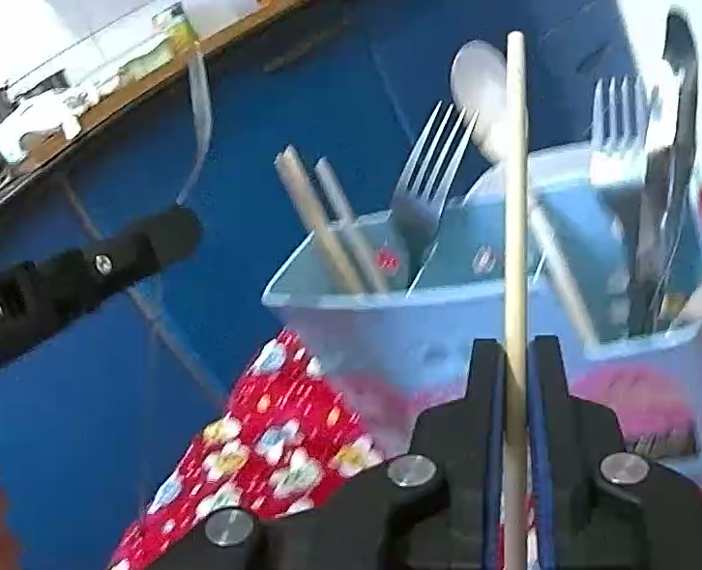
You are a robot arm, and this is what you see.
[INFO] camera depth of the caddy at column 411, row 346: 9.3 in
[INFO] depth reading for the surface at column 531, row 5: 40.6 in
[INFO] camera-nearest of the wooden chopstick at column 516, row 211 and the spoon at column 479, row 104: The wooden chopstick
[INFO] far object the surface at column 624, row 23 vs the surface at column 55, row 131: The surface at column 624, row 23
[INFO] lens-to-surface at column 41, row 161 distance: 22.4 in
